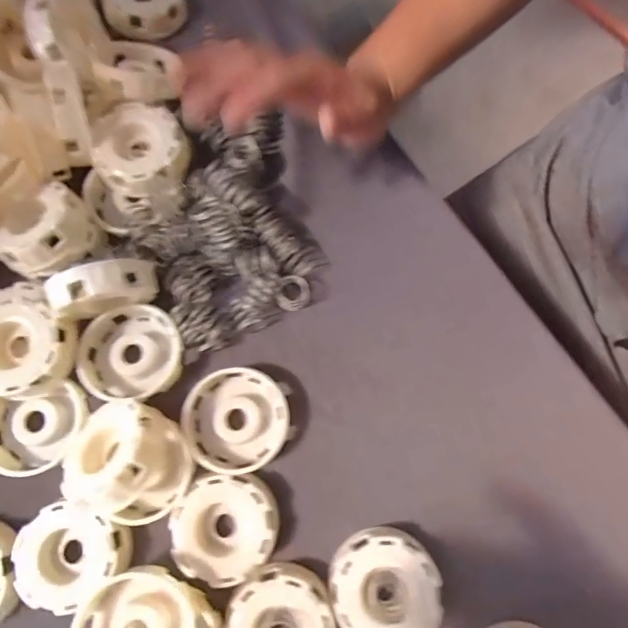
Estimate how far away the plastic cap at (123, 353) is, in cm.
31.7
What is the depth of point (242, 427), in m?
0.299
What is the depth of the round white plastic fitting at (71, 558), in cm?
28.8
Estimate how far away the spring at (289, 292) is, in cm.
32.6
